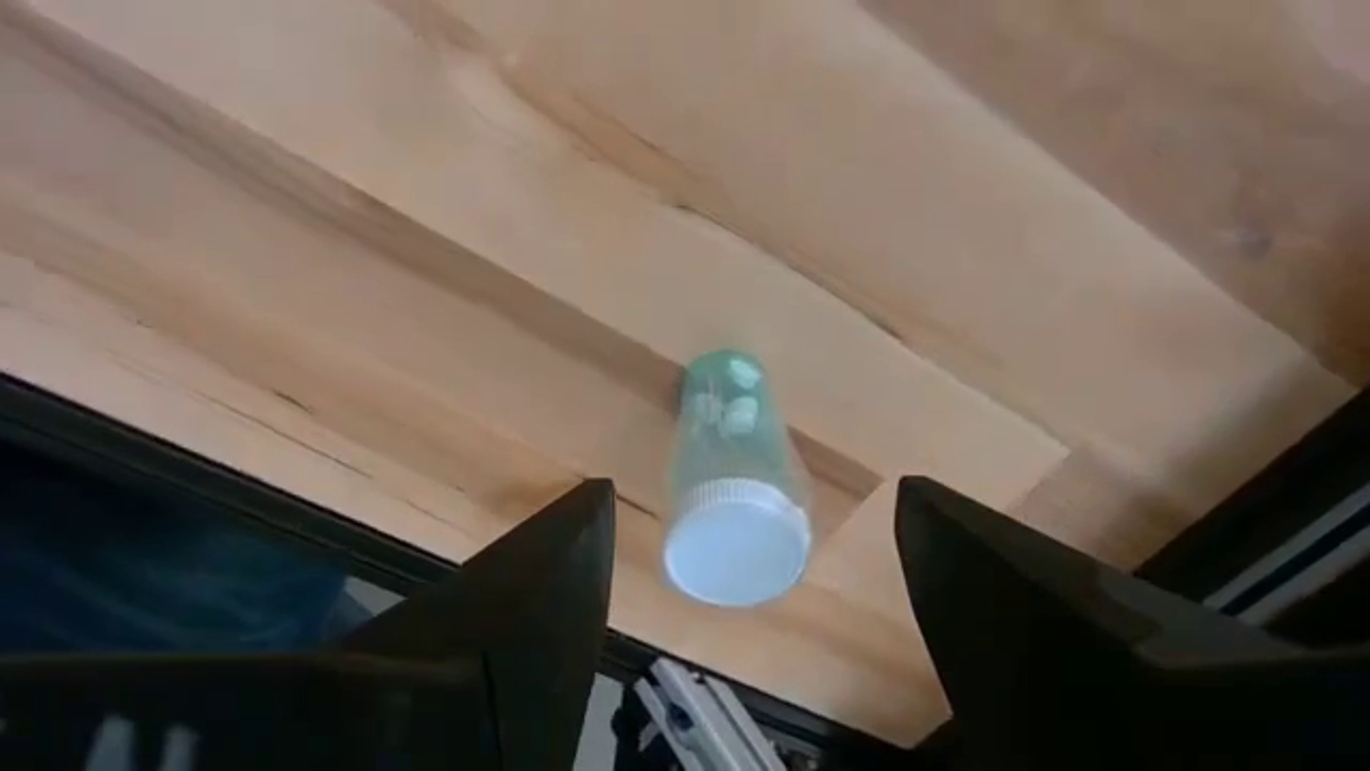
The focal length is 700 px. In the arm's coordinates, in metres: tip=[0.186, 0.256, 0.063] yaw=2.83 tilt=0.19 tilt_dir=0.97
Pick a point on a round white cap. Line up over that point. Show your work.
Round white cap: pixel (739, 532)
Spot straight below the gripper: (767, 471)
Gap right in the image ≈ -0.004 m
Gap up in the image ≈ -0.010 m
Image right, in the arm's axes = (cos(yaw), sin(yaw)) = (cos(2.83), sin(2.83)) = (-0.952, 0.307)
Image up, in the arm's axes = (-sin(yaw), cos(yaw)) = (-0.307, -0.952)
Move = gap right × image right + gap up × image up = -0.004 × (-0.952, 0.307) + (-0.010) × (-0.307, -0.952) = (0.007, 0.008) m
Target = tip + move = (0.186, 0.256) + (0.007, 0.008) = (0.193, 0.264) m
Distance to move = √(0.007² + 0.008²) = 0.011 m
Already lined up (within 0.02 m)? 0.011 < 0.02, so yes
